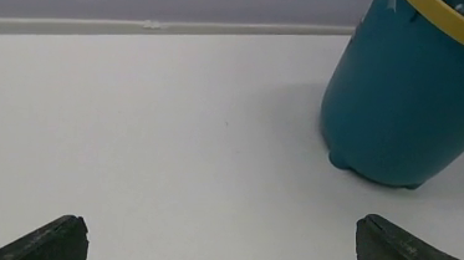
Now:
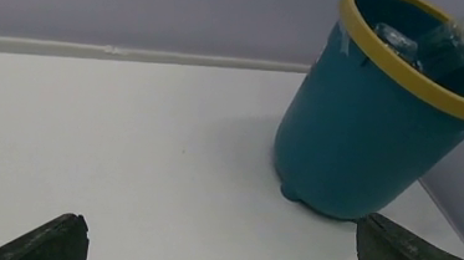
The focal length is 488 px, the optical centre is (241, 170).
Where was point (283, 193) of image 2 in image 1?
[331, 161]
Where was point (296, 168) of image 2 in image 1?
[344, 135]
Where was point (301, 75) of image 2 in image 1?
[347, 37]
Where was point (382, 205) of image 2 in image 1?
[437, 170]
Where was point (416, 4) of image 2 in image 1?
out of view
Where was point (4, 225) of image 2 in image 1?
[53, 205]
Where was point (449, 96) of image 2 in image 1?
out of view
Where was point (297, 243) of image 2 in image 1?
[348, 212]
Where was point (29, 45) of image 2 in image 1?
[69, 25]
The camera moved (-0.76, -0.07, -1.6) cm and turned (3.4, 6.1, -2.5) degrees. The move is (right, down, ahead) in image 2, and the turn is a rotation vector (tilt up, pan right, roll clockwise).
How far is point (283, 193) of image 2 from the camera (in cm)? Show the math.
Same point in image 1: (331, 161)
Lens distortion: small
Without the rotation = (331, 161) rotated by (-3.4, -6.1, 2.5) degrees = (278, 193)
Disparity in x = 278 - 283 = -5 px, too small to triangulate
Estimated depth: about 71.2 cm
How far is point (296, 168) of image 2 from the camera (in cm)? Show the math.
Same point in image 1: (344, 135)
Lens distortion: small
Without the rotation = (344, 135) rotated by (-3.4, -6.1, 2.5) degrees = (291, 168)
Disparity in x = 291 - 296 = -5 px, too small to triangulate
Estimated depth: about 67.8 cm
